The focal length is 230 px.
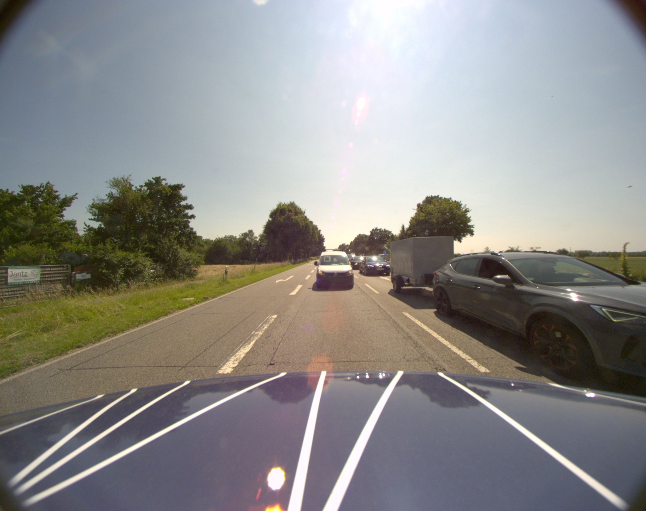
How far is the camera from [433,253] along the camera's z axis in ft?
25.3

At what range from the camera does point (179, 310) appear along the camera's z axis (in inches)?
282

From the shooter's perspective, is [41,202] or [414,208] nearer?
[41,202]

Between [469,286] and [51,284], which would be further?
[51,284]

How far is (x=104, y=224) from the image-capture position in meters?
22.1

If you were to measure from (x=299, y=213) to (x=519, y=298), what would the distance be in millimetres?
47595

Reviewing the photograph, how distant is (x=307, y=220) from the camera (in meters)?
49.0

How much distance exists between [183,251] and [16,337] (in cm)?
1860

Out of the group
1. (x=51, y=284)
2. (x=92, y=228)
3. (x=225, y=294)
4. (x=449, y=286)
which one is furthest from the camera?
(x=92, y=228)

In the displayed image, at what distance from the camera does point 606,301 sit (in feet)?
9.48

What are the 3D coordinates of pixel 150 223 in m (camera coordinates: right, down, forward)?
(-17.96, -3.54, 23.47)

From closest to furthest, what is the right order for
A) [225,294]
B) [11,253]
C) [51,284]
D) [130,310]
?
[130,310], [225,294], [51,284], [11,253]

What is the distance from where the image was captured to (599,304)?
286cm

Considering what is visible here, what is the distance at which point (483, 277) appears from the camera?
4.55 m

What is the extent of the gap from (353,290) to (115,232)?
84.2 feet

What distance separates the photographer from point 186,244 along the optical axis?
80.2ft

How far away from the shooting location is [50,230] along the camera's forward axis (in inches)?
798

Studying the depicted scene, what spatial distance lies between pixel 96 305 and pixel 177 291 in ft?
12.1

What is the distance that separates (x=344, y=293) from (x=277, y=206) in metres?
41.9

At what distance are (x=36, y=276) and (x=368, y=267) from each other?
1837cm

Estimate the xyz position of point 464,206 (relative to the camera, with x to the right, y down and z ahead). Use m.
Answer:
(22.34, -8.12, 36.18)

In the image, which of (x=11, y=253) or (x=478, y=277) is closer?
(x=478, y=277)

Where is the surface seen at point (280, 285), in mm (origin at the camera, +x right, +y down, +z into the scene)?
(-2527, 1562, 13035)
